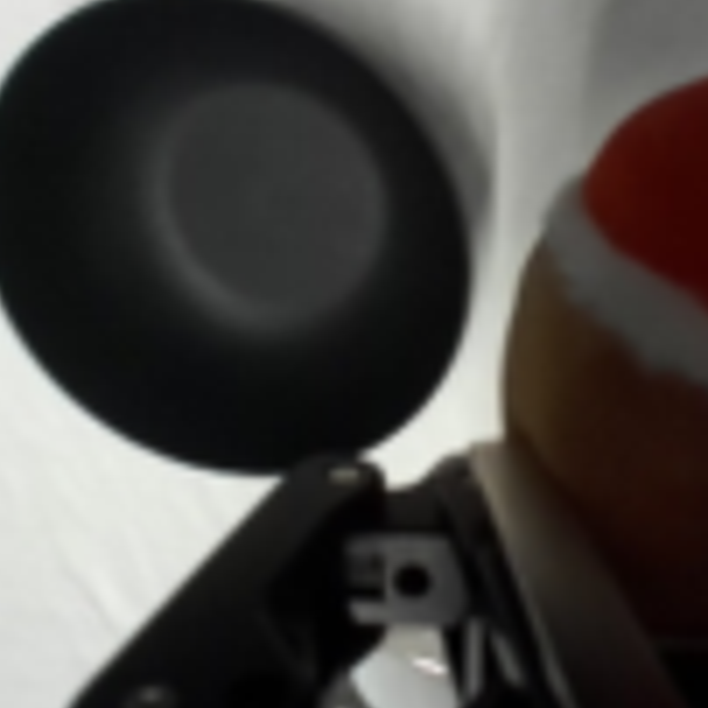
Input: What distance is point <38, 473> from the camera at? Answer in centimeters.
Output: Maybe 43.6 cm.
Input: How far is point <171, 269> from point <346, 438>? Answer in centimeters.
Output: Straight line: 10.4 cm.
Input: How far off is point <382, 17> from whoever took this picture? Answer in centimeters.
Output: 29.9 cm.
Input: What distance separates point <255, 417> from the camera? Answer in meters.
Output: Its depth is about 0.339 m.
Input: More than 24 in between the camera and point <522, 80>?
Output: no
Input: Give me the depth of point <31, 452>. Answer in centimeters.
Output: Somewhere near 43.2 cm.
